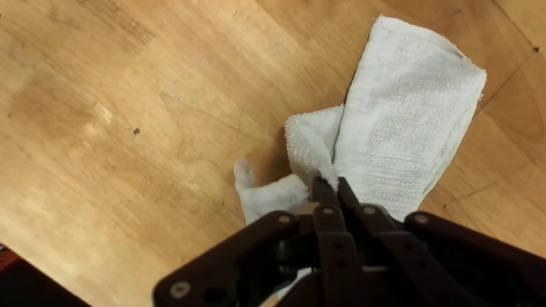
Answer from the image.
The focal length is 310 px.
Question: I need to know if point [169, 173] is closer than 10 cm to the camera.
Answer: Nope

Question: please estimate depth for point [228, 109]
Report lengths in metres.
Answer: I'd say 0.275 m.

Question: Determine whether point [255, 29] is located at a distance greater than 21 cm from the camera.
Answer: Yep

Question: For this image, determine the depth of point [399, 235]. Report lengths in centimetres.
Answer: Roughly 10.3 cm from the viewpoint.

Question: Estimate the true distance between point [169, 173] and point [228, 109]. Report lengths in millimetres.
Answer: Approximately 77 mm.

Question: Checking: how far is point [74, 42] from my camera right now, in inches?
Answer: Its depth is about 10.1 in.

